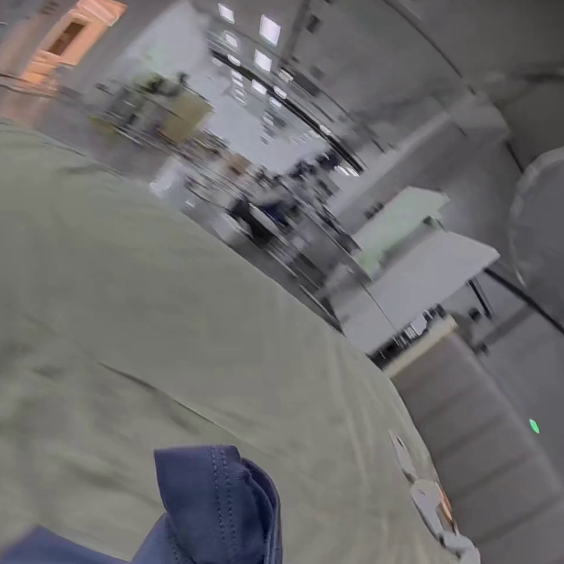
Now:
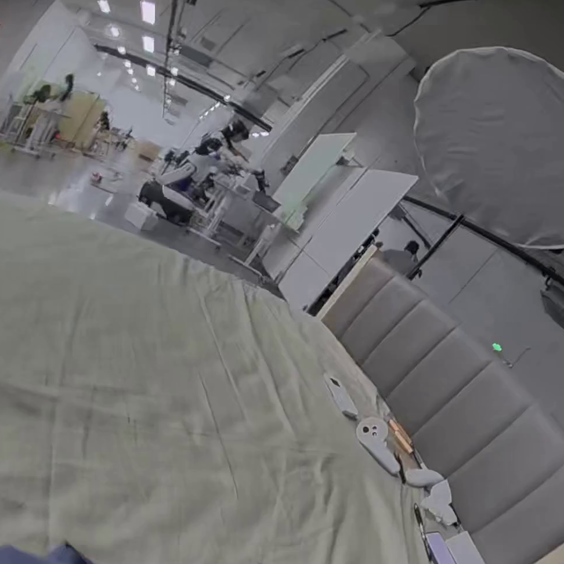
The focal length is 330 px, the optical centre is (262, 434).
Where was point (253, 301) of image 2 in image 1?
[340, 351]
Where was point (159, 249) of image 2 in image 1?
[262, 277]
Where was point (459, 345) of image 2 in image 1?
[512, 429]
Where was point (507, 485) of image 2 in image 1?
out of view
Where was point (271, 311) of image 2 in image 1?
[352, 363]
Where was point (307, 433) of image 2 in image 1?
[378, 488]
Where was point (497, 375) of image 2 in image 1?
[538, 462]
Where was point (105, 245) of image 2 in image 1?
[221, 264]
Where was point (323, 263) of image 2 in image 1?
[390, 315]
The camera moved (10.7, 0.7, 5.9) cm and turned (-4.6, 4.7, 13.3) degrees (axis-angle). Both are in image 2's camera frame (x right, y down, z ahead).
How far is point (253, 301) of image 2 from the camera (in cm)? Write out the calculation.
Match in image 1: (340, 351)
Lens distortion: too large to triangulate
Depth ≈ 93.9 cm
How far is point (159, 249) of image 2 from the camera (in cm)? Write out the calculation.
Match in image 1: (262, 277)
Lens distortion: too large to triangulate
Depth ≈ 81.0 cm
